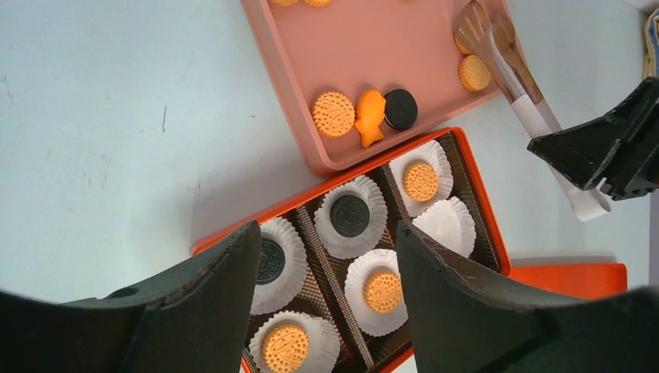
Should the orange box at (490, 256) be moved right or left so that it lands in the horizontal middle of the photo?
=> left
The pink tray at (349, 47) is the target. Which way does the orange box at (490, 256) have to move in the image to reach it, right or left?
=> left
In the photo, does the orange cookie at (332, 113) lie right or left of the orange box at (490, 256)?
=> left
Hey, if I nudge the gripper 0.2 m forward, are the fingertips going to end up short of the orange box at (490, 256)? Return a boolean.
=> false
